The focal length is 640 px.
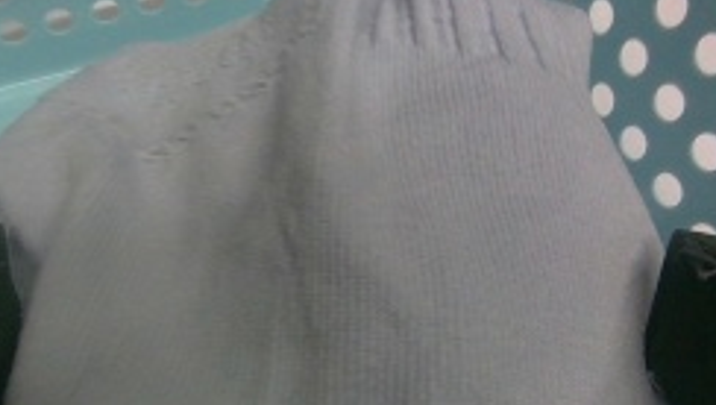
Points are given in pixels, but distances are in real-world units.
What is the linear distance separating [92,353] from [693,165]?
0.14 metres

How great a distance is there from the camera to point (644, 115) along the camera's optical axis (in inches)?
6.71

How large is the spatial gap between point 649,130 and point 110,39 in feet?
0.53

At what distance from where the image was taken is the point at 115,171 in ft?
0.31

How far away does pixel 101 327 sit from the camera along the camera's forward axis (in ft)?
0.26

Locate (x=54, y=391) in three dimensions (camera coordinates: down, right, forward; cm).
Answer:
(2.3, -3.7, 7.4)

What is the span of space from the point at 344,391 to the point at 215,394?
0.049 ft

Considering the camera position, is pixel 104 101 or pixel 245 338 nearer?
pixel 245 338

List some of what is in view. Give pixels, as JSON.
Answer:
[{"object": "garment", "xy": [309, 242]}]

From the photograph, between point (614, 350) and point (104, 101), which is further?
point (104, 101)

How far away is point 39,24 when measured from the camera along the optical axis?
0.19m

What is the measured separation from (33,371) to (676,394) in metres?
0.08

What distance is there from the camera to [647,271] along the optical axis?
0.10 metres

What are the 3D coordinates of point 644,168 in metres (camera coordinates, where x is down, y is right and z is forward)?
(-0.008, 0.072, 0.174)

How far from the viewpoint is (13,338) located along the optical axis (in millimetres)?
80

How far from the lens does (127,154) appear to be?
97 mm

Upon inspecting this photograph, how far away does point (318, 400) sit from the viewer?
0.07m
